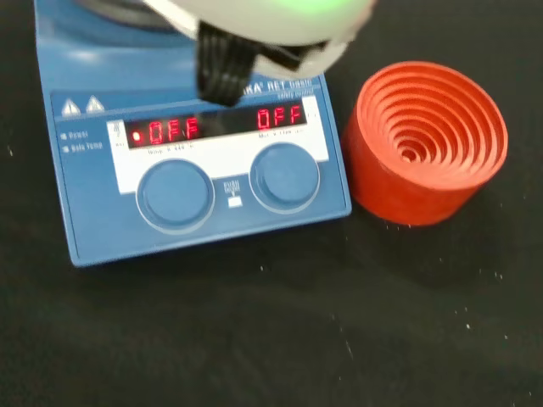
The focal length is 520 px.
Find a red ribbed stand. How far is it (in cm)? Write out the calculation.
Location: (428, 141)
Edges: (394, 222), (454, 70)
Apparent size = √((454 - 394)² + (222 - 70)²) = 163 px
Actual size ≈ 10.8 cm
Distance = focal length · actual size / apparent size = 520 · 10.8 / 163 = 34.5 cm
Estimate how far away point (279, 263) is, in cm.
31.1
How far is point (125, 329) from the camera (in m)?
0.28
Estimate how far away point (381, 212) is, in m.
0.33
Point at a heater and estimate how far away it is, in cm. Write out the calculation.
Location: (196, 170)
Edges: (48, 135), (325, 86)
Apparent size = √((325 - 48)² + (135 - 86)²) = 281 px
Actual size ≈ 15.9 cm
Distance = focal length · actual size / apparent size = 520 · 15.9 / 281 = 29.4 cm
